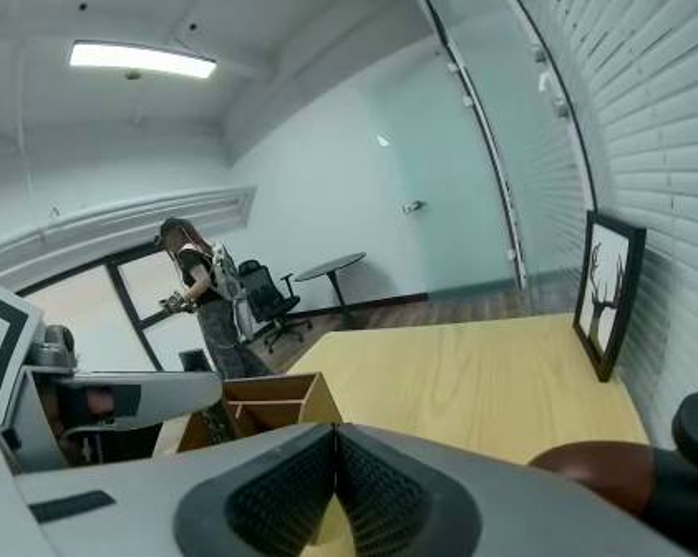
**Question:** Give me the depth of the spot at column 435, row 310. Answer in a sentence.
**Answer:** The camera is separated from the spot at column 435, row 310 by 2.42 m.

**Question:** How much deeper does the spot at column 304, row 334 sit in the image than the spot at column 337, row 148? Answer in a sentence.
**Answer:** The distance from the camera to the spot at column 304, row 334 exceeds that to the spot at column 337, row 148 by 0.43 m.

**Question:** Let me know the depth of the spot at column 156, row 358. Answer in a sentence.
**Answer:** Along the camera's viewing axis, the spot at column 156, row 358 is 2.55 m out.

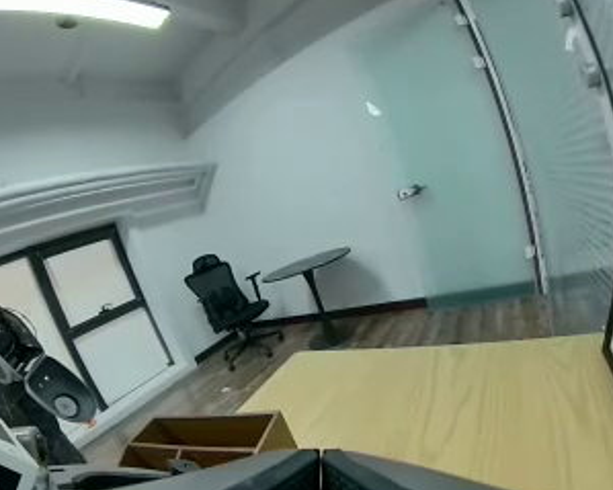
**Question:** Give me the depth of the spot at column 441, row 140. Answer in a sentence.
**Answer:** The camera is separated from the spot at column 441, row 140 by 2.25 m.

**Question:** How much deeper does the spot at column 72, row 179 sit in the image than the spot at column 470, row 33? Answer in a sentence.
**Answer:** The distance from the camera to the spot at column 72, row 179 exceeds that to the spot at column 470, row 33 by 0.41 m.

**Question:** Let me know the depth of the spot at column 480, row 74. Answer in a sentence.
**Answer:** Along the camera's viewing axis, the spot at column 480, row 74 is 1.98 m out.

